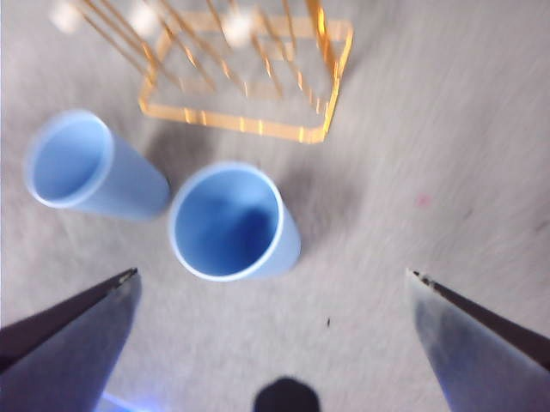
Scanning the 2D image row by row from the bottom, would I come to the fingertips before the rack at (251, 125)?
Yes.

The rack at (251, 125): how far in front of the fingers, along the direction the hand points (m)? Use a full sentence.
The forward offset of the rack at (251, 125) from the gripper's fingertips along the gripper's pointing direction is 0.288 meters.

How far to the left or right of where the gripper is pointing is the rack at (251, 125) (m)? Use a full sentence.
The lateral offset of the rack at (251, 125) from the gripper fingertips is 0.031 meters to the left.

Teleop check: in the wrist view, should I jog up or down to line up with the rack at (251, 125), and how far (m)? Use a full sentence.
In the end effector frame, the vertical misalignment between the approach axis and the rack at (251, 125) is 0.004 meters up.

